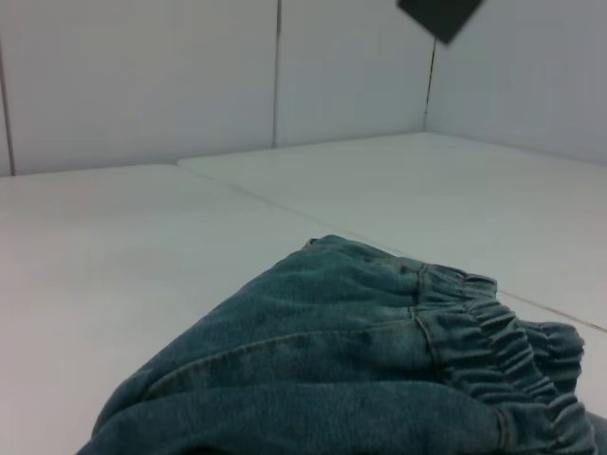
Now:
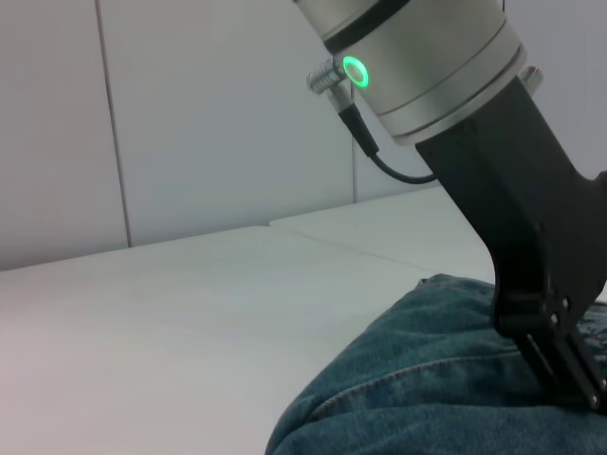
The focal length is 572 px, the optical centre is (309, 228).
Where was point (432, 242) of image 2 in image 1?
[343, 196]
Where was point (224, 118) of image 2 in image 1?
[129, 39]
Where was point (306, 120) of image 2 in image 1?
[225, 52]
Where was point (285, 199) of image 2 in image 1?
[196, 137]
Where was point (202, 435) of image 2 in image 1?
[30, 405]
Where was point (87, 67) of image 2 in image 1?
out of view
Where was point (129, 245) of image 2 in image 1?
[12, 172]
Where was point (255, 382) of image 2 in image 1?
[110, 343]
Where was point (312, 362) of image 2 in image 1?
[180, 323]
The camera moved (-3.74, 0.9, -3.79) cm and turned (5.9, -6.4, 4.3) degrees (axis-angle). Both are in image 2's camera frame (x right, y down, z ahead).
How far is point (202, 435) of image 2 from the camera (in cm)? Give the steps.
In image 1: (30, 405)
Lens distortion: small
Corrected for the turn = (30, 405) rotated by (-5.9, 6.4, -4.3) degrees = (112, 480)
Shift in x = 112 - 202 = -90 px
Pixels from centre = 112 - 309 = -197 px
Depth = (focal length * move right - pixels from centre * move ahead) / shift = (572 * (-3.74) - (-197) * (-3.79)) / (-90) = (-2139.28 - 746.63) / (-90) = -2885.91 / (-90) = 32.1 cm
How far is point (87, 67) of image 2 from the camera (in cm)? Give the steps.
In image 1: out of view, so can't triangulate
Depth ~ 70.3 cm
